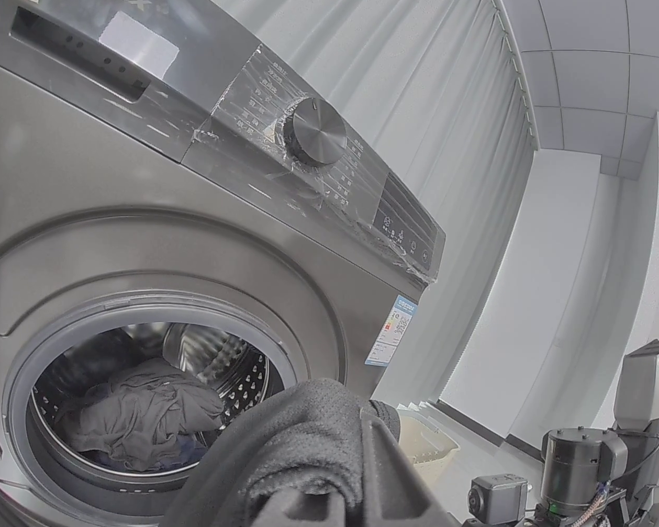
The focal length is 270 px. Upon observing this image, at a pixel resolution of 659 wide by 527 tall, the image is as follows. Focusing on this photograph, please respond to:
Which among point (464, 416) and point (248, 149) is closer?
point (248, 149)

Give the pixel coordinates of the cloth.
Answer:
(285, 458)

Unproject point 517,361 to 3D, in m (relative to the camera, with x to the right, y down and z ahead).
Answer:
(1.584, 0.831, 1.909)

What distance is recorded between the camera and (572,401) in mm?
1549

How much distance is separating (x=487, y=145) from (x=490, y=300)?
1388 mm

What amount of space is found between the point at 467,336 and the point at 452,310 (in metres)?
0.614

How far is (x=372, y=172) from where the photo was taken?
0.291 metres

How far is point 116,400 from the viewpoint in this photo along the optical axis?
12.74 inches

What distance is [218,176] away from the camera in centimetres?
19.4

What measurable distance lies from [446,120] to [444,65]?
29.0 centimetres

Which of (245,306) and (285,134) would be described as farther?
(245,306)

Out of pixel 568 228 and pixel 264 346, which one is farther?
pixel 568 228

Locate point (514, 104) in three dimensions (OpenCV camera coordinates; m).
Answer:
(1.484, -1.316, 1.745)

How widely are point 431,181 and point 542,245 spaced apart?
5.394ft

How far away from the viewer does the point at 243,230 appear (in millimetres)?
221

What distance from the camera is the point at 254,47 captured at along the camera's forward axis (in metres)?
0.183

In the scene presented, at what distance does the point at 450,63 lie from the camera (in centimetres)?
115.0

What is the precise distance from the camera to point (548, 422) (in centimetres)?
160.9
